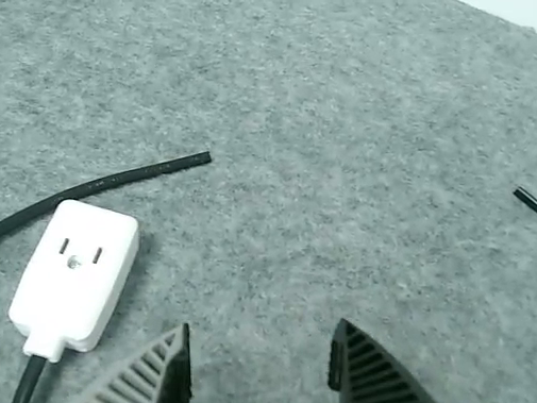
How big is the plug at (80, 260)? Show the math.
Physical size ≈ 5.4 cm
Edges: (41, 356), (102, 209)
Apparent size = √((102 − 41)² + (356 − 209)²) = 159 px
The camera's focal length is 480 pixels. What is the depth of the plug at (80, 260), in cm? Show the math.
Depth = focal length × physical size ÷ apparent size = 480 × 5.4 ÷ 159 = 16.3 cm
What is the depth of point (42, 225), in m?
0.19
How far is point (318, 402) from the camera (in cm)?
17.2
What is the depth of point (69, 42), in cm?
24.5
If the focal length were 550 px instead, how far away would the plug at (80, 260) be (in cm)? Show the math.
Depth = focal length × physical size ÷ apparent size = 550 × 5.4 ÷ 159 = 18.7 cm
